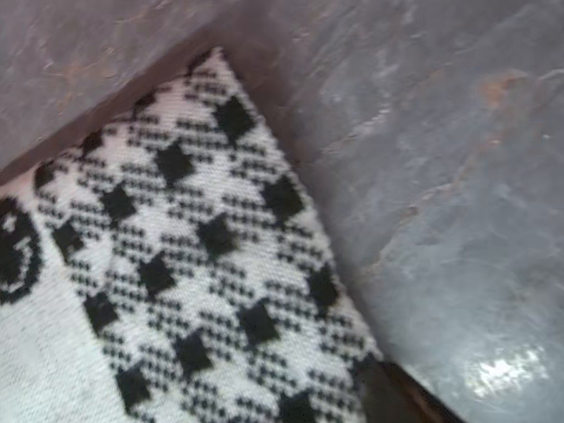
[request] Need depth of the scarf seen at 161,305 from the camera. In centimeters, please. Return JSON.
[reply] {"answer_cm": 22.8}
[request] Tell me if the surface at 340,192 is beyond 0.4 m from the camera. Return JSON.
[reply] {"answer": false}
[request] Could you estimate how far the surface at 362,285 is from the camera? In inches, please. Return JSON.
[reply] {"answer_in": 10.2}
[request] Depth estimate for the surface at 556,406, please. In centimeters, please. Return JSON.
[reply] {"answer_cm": 25.3}
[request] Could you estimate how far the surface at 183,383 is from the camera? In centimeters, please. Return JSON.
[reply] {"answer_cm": 22.9}
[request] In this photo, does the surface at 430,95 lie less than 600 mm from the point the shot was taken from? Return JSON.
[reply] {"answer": true}
